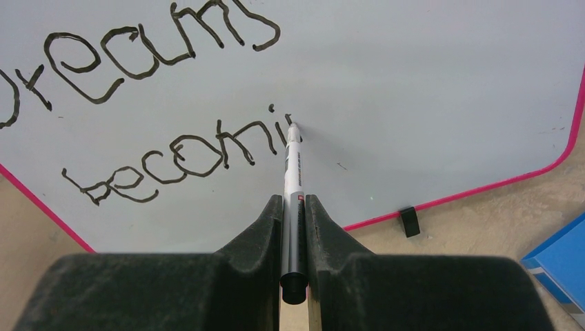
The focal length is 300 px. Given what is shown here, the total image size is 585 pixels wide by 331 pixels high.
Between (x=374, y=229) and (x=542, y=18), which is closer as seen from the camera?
(x=542, y=18)

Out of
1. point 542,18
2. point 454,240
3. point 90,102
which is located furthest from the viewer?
point 454,240

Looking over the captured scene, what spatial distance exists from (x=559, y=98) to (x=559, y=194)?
0.114m

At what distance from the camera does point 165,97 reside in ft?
0.625

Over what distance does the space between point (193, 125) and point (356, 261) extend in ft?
0.609

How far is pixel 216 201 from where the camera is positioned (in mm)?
240

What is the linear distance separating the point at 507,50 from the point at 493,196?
0.147 meters

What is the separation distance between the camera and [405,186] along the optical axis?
0.767ft

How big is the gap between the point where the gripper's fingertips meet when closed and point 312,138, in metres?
0.071

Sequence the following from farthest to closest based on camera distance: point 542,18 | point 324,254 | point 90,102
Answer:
point 90,102
point 542,18
point 324,254

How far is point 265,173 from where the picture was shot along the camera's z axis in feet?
0.739

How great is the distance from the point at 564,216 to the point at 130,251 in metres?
0.388

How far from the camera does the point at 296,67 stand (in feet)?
0.594

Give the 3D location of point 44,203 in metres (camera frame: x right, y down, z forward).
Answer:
(-0.204, 0.027, 0.238)

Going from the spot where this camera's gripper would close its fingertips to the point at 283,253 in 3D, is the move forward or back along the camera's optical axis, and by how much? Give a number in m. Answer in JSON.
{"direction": "back", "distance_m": 0.046}

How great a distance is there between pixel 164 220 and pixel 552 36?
0.978ft

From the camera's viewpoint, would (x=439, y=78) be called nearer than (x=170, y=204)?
Yes

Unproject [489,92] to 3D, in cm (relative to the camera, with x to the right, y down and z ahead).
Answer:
(12.4, -5.0, 19.1)

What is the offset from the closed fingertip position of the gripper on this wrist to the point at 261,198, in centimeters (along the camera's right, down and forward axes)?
(-2.8, 0.7, 8.9)

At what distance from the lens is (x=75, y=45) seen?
17.1 cm

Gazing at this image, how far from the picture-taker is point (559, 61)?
0.596ft

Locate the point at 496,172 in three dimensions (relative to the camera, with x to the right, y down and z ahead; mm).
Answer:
(153, 1, 230)

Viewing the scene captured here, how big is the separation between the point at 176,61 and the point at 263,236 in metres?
0.136

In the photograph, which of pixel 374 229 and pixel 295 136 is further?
pixel 374 229

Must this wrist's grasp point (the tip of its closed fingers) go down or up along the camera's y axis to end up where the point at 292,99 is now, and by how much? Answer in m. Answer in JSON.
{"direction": "up", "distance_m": 0.061}

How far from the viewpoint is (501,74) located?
0.606 ft

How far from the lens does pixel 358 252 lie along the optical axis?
3.16 inches
